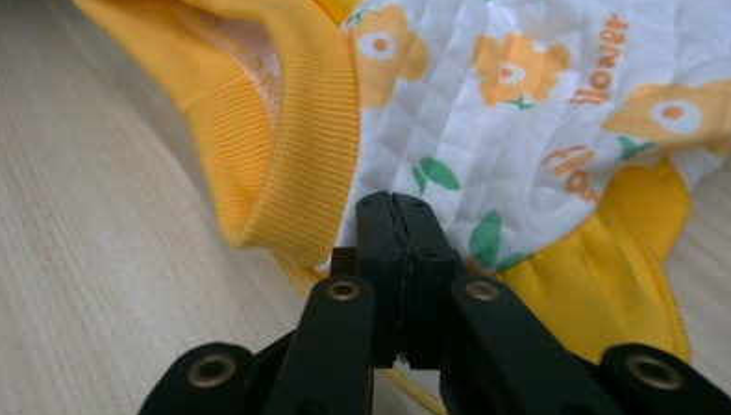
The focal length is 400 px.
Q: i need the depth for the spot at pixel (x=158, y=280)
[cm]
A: 12.1
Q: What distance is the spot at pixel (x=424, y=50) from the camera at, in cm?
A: 9.7
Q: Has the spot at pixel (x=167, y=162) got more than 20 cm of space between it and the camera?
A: no
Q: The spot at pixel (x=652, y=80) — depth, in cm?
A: 9.8
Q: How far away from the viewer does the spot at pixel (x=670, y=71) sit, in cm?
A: 9.8
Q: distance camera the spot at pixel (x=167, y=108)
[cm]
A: 14.7
